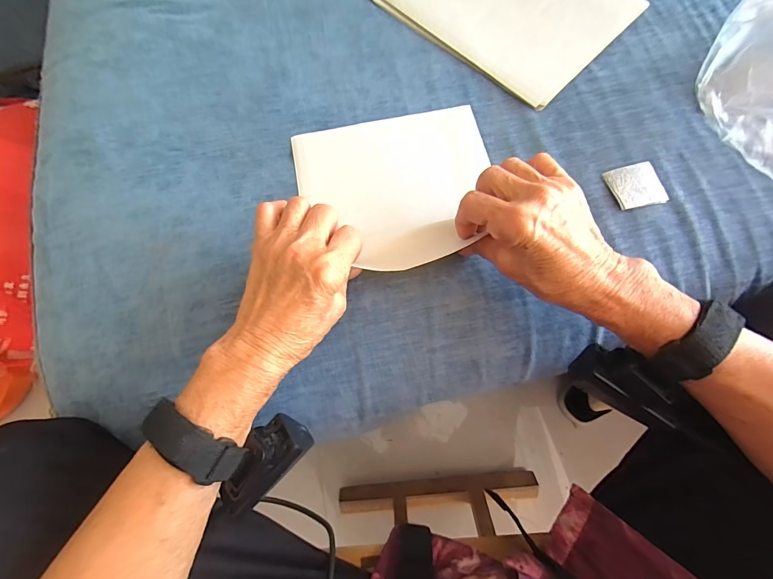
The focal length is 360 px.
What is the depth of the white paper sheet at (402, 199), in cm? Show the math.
Opposite edges: (298, 194), (490, 162)
Actual size ~ 18.1 cm
Size in pixels = sqrt((490 - 298)**2 + (194 - 162)**2) = 195 px
Depth = focal length * actual size / size in pixels = 360 * 18.1 / 195 = 33.4 cm
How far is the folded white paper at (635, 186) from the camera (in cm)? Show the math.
Opposite edges: (602, 174), (668, 200)
Actual size ~ 6.5 cm
Size in pixels = sqrt((668 - 602)**2 + (200 - 174)**2) = 71 px
Depth = focal length * actual size / size in pixels = 360 * 6.5 / 71 = 33.0 cm
